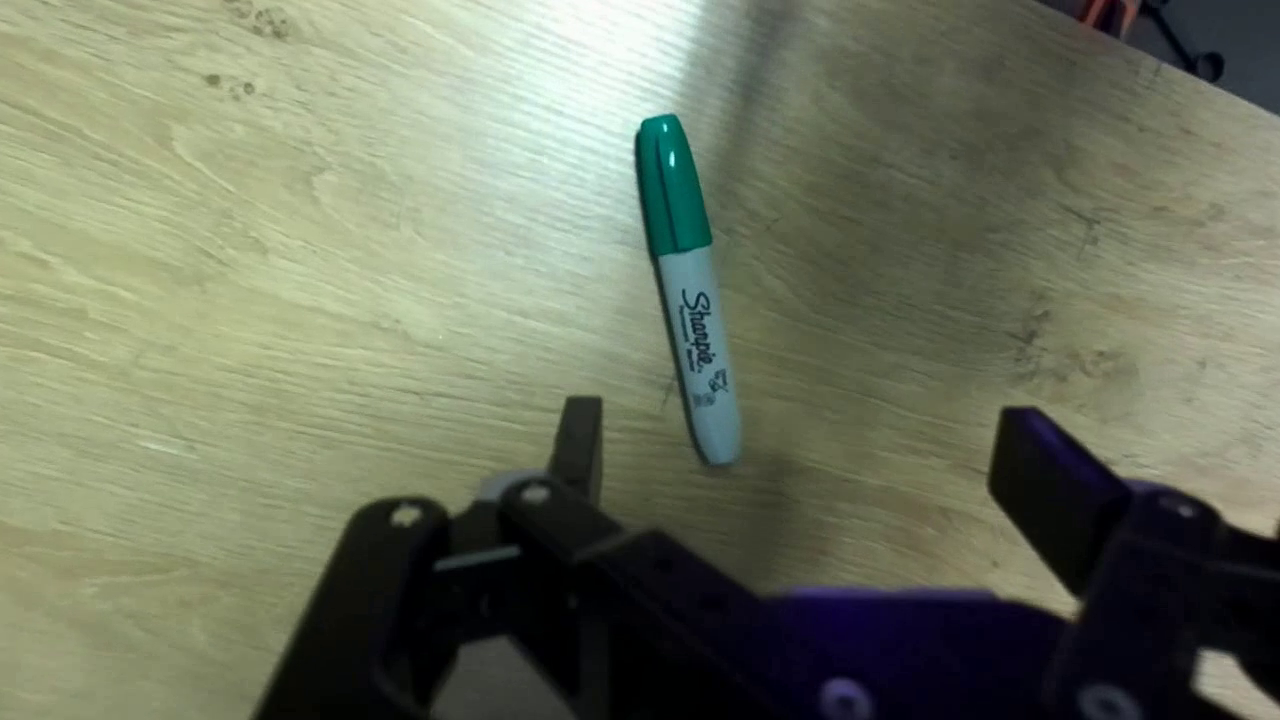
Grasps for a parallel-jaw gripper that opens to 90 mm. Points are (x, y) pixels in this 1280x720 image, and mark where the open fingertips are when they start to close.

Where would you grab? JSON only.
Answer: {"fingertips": [[639, 307], [739, 283]]}

